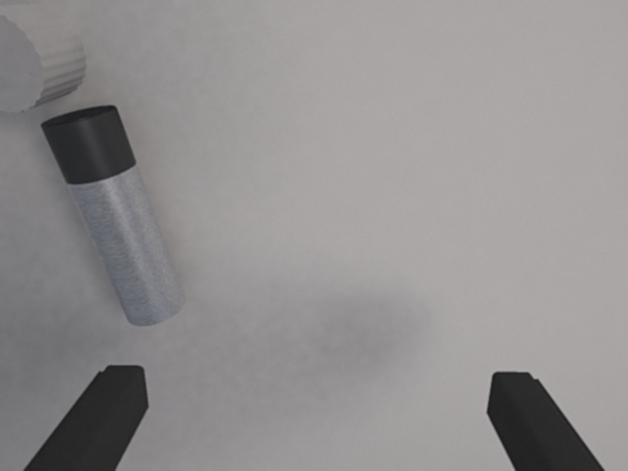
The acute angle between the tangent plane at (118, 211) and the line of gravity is 55 degrees.
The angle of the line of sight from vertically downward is 30 degrees.
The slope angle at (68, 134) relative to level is 9 degrees.
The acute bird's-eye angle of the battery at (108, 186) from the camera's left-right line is 80 degrees.
